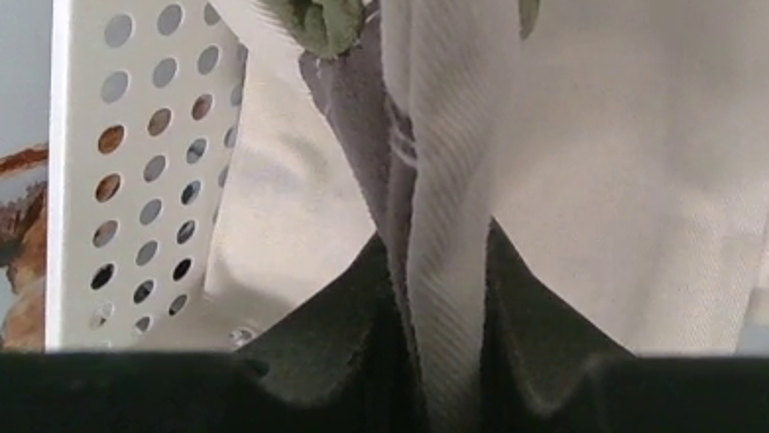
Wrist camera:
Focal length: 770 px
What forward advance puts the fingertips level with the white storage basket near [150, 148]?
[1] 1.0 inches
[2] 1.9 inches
2
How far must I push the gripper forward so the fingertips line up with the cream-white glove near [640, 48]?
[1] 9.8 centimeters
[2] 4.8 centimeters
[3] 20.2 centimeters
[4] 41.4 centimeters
2
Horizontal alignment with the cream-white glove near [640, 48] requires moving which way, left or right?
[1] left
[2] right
2
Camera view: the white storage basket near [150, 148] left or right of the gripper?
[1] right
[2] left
2
